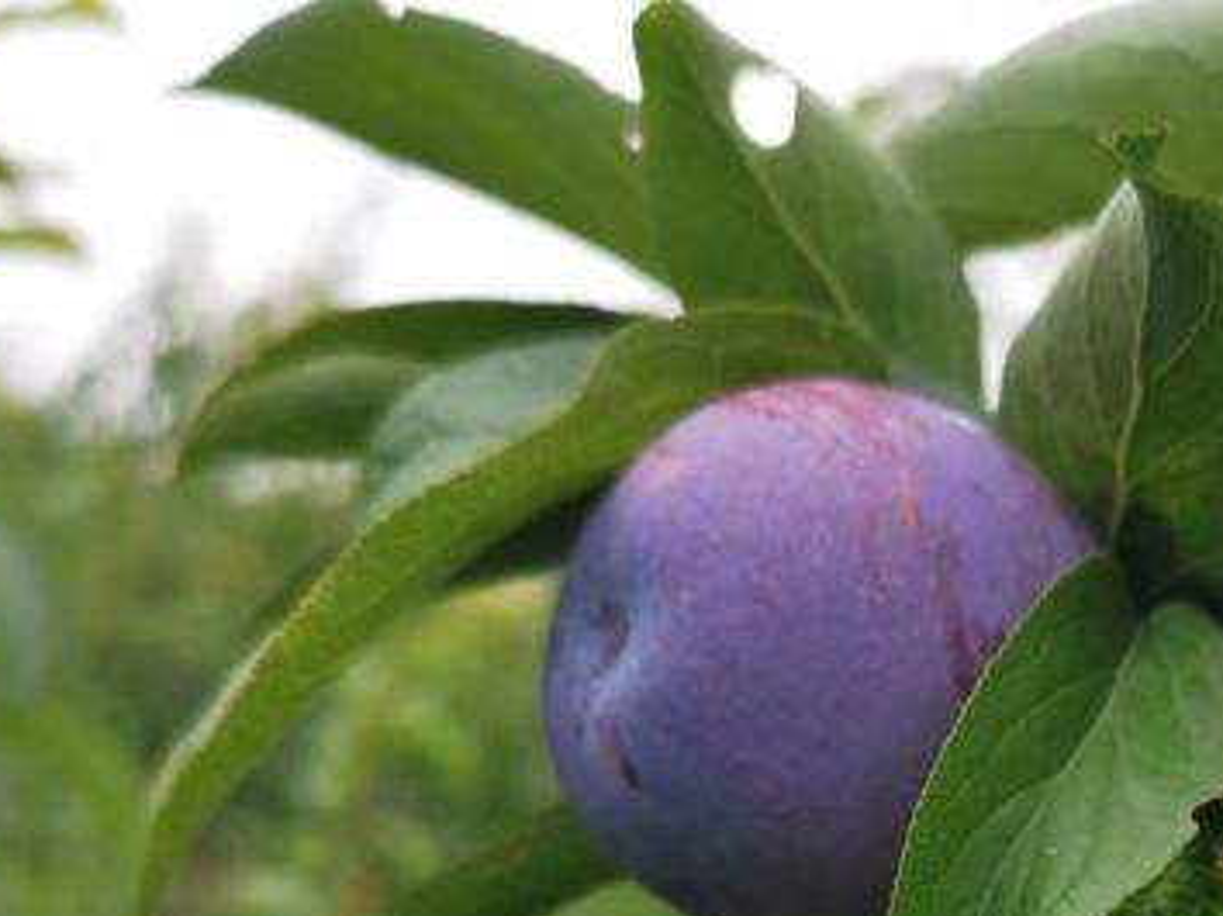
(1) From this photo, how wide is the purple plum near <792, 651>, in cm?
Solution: 4.9 cm wide.
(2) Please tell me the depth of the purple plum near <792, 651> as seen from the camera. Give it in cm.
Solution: 35.3 cm.
